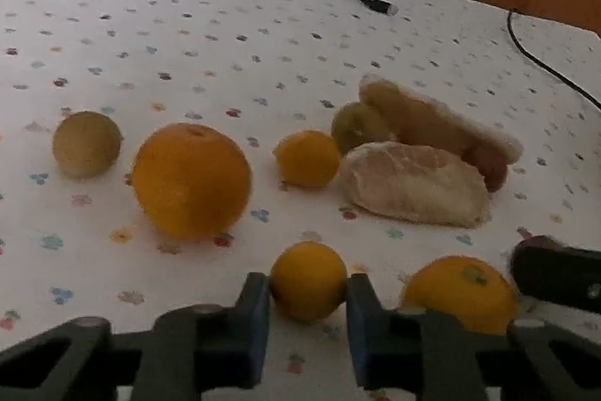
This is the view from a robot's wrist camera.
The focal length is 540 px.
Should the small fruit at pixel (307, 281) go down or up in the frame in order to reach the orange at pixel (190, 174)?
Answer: Up.
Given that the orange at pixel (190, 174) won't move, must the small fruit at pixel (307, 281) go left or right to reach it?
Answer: Left.
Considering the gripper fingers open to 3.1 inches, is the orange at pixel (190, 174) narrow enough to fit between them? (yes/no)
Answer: Yes.
